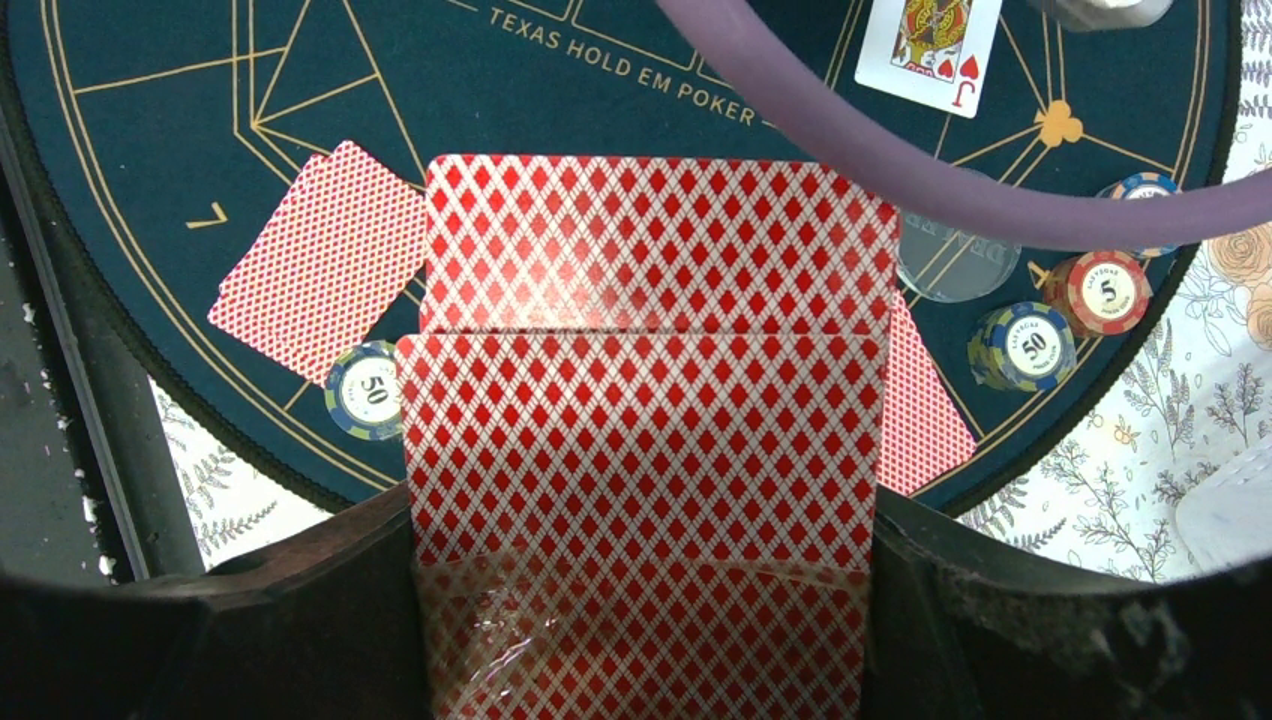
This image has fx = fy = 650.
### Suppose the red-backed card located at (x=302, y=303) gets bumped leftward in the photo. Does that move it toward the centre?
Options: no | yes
no

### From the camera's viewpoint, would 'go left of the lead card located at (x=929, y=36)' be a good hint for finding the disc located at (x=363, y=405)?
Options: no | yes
yes

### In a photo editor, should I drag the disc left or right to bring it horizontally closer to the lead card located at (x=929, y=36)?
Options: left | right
right

